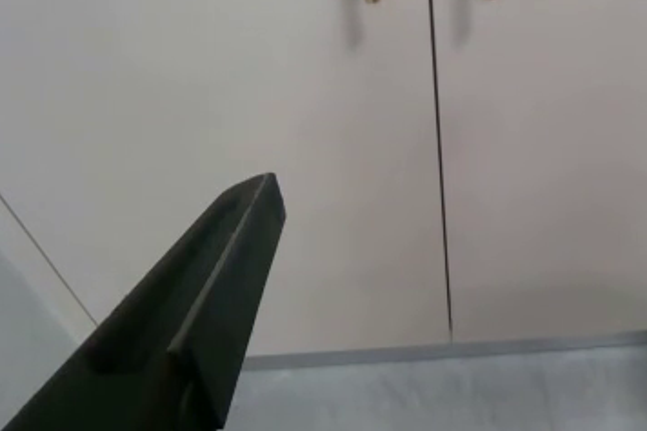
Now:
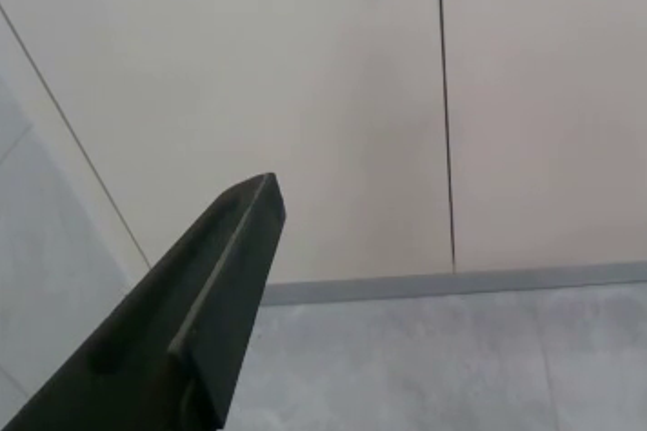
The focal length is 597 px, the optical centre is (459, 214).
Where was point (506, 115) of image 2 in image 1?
[511, 183]
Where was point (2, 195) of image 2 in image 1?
out of view
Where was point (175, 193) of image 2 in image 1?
[132, 269]
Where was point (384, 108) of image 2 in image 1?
[369, 177]
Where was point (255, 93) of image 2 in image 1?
[217, 164]
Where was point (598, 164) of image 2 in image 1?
[616, 232]
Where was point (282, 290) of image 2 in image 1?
[262, 361]
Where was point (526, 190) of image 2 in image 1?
[533, 259]
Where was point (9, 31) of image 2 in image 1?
out of view
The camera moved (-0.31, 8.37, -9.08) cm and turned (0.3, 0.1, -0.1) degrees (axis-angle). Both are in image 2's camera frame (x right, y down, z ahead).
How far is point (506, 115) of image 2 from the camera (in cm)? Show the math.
Same point in image 1: (511, 183)
Lens distortion: small
With the camera's turn undone = (511, 183) rotated by (-0.3, -0.1, 0.1) degrees = (510, 186)
Disparity in y = 186 - 115 = 71 px
Pixels from centre = 186 - 214 = -28 px
Depth = (focal length * move down - pixels from centre * move ahead) / disparity = (597 * 8.37 - (-28) * (-9.08)) / 71 = (4996.89 - 254.24) / 71 = 4742.65 / 71 = 66.8 cm
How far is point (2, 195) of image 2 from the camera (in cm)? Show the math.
Same point in image 1: out of view, so can't triangulate
Estimated depth ≈ 56.9 cm
